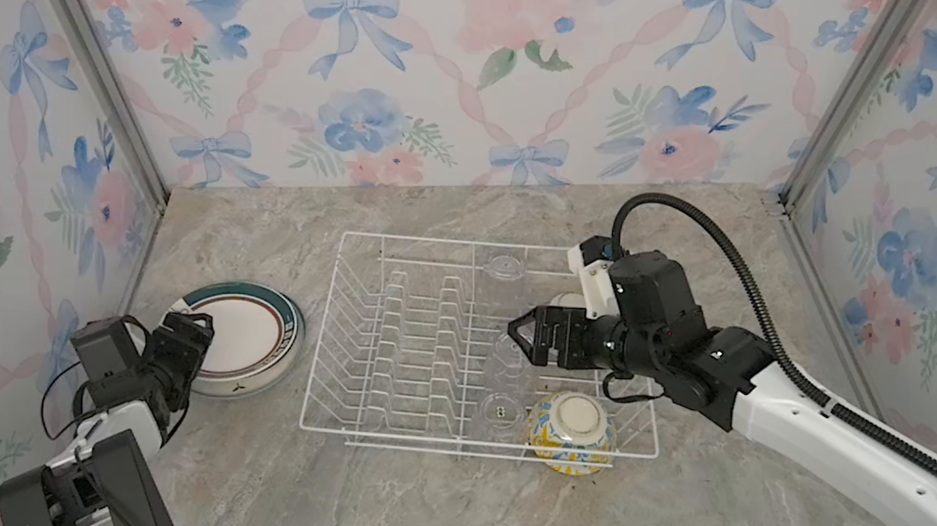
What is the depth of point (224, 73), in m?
1.06
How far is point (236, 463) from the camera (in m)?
0.91
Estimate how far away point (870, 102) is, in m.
1.04
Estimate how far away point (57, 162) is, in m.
0.95
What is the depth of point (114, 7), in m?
0.97
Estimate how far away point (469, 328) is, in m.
1.02
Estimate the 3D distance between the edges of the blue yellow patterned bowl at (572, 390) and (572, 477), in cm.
11.3
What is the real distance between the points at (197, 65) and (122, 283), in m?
0.40
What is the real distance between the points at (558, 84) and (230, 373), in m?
0.68
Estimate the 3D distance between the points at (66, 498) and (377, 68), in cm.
76.5
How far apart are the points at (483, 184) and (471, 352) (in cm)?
37.3
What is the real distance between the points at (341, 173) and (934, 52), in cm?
92.8
